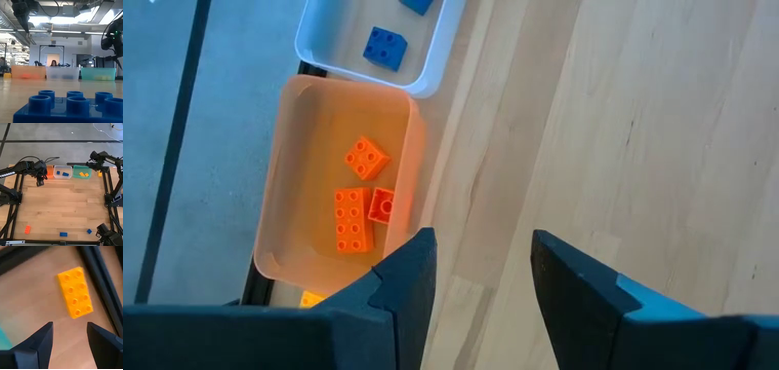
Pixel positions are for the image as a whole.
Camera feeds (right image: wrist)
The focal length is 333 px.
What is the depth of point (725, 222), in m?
0.282
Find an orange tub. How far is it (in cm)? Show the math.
Location: (337, 185)
Opposite edges: (267, 180), (410, 206)
Size in pixels = sqrt((410 - 267)^2 + (206 - 180)^2) = 145 px
Actual size ≈ 14.2 cm
Distance = focal length * actual size / size in pixels = 333 * 14.2 / 145 = 32.6 cm
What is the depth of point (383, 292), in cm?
6.5
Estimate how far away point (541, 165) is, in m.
0.317
